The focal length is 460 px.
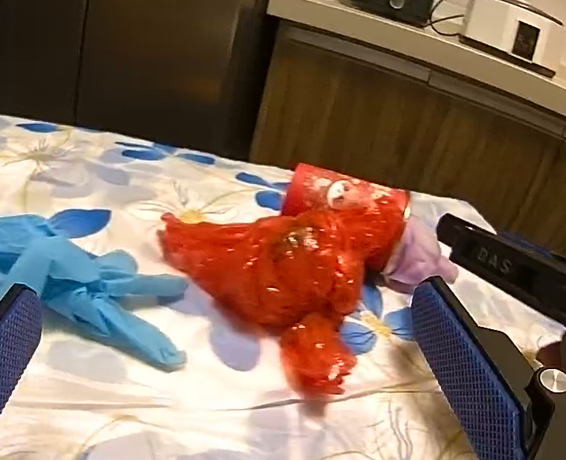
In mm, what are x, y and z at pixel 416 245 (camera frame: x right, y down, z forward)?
(93, 13, 313)

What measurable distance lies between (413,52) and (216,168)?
21.15 inches

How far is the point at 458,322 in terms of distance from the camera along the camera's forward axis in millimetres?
100

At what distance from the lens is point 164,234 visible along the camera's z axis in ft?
0.923

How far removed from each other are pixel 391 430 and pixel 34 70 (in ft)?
3.541

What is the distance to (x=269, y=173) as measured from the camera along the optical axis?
1.509 ft

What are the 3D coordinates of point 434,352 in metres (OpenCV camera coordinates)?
(0.038, 0.031, 0.108)

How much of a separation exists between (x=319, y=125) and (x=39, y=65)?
67.2 cm

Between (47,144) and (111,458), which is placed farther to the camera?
(47,144)

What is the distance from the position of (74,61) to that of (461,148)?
2.729ft

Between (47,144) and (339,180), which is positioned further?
(47,144)

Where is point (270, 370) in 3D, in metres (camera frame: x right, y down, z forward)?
(-0.005, 0.073, 0.229)

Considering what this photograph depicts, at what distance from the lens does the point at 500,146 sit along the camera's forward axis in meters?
0.797

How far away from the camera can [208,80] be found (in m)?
0.804

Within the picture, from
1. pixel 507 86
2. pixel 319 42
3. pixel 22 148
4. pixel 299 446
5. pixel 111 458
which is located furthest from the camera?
pixel 319 42

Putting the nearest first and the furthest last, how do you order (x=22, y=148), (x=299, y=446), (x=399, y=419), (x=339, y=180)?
1. (x=299, y=446)
2. (x=399, y=419)
3. (x=339, y=180)
4. (x=22, y=148)

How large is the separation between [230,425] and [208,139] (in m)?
0.730

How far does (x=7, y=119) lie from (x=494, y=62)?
768 mm

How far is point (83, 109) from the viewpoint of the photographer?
3.036 ft

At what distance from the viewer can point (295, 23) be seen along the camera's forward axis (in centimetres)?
82.6

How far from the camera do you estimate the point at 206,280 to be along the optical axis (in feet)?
0.856

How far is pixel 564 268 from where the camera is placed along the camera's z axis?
6.49 inches
